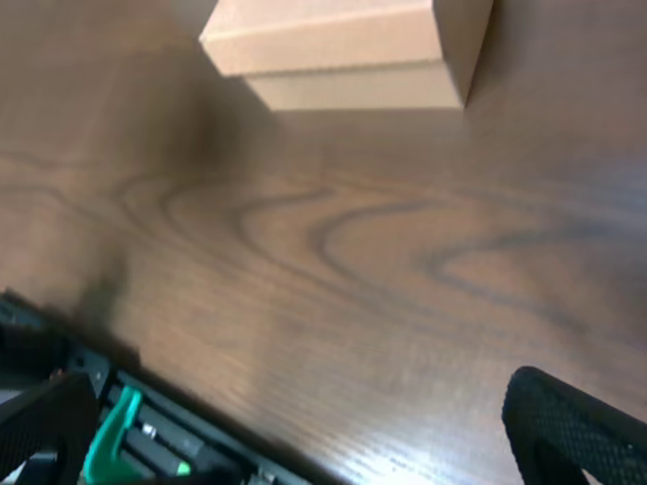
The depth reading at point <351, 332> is 12.7in.
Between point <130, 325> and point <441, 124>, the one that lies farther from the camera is point <130, 325>.
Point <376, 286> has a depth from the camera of 12.8in.
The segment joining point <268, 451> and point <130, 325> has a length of 8.1in.
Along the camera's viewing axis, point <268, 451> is 12.5in out.
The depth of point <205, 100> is 19.8in.
